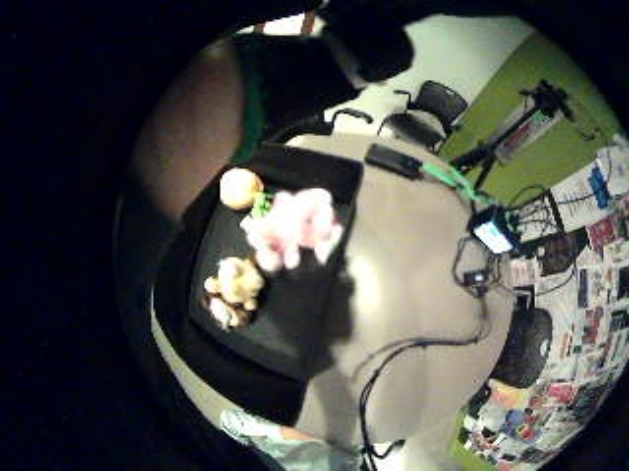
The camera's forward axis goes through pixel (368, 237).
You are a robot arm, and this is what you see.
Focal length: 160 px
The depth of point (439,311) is 32cm.
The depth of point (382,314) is 30cm.
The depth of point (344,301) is 29cm.
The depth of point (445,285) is 34cm.
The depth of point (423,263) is 35cm.
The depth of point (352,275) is 31cm.
